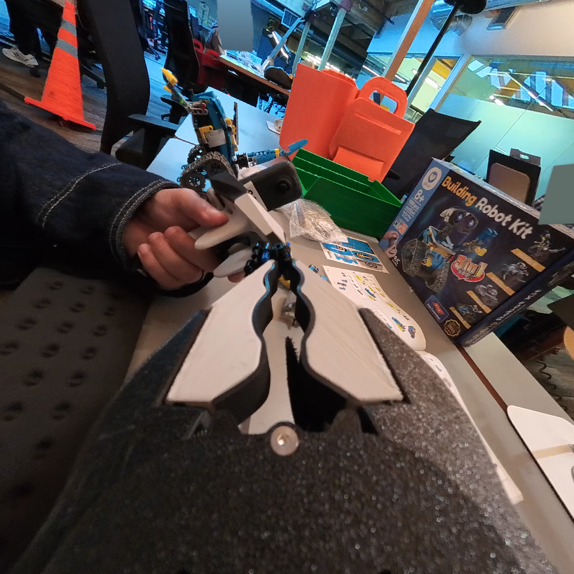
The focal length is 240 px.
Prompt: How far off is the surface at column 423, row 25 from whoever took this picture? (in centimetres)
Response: The camera is 473.9cm from the surface at column 423, row 25.

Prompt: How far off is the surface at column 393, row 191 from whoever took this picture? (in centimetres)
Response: The camera is 115.3cm from the surface at column 393, row 191.

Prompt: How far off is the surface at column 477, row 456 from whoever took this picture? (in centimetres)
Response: The camera is 5.2cm from the surface at column 477, row 456.

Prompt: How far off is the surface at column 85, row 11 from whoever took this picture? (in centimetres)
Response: The camera is 73.5cm from the surface at column 85, row 11.

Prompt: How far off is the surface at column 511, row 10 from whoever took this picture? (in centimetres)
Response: The camera is 359.0cm from the surface at column 511, row 10.

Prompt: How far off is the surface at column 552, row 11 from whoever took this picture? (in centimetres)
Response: The camera is 317.3cm from the surface at column 552, row 11.

